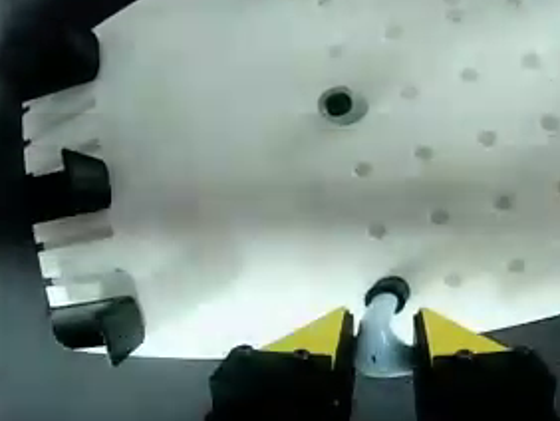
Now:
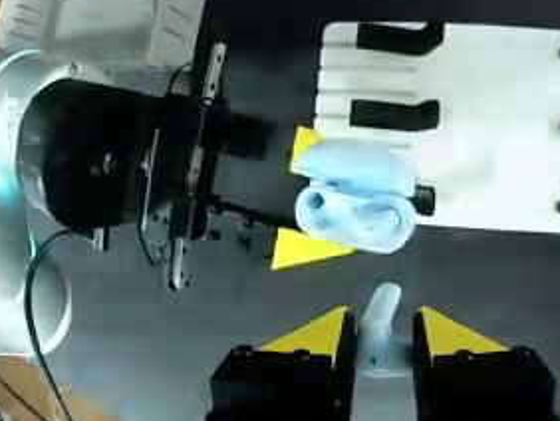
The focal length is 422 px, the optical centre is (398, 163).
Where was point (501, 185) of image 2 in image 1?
[251, 271]
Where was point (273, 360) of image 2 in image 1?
on the gripper
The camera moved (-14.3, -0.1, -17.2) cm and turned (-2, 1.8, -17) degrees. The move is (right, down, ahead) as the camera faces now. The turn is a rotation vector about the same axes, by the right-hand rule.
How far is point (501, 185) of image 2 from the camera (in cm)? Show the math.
Match in image 1: (251, 271)
Lens distortion: too large to triangulate
Depth by eye ≈ 31.2 cm
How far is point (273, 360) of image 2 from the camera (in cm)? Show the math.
Match in image 1: it moves with the camera, so can't triangulate
Depth by eye ≈ 7.2 cm
